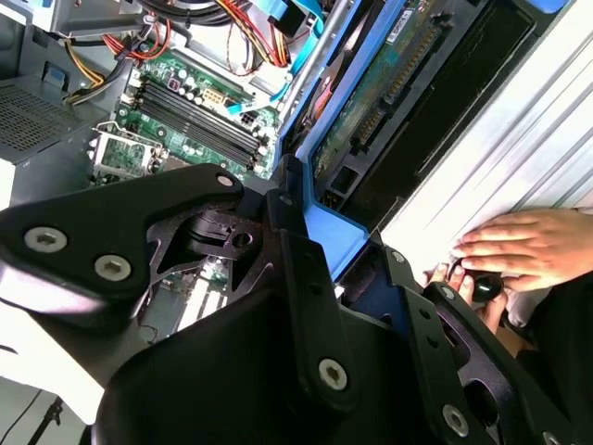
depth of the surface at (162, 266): 99 mm
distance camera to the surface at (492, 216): 457 mm
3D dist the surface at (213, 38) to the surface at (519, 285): 448 mm
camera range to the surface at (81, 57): 370 mm
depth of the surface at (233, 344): 69 mm
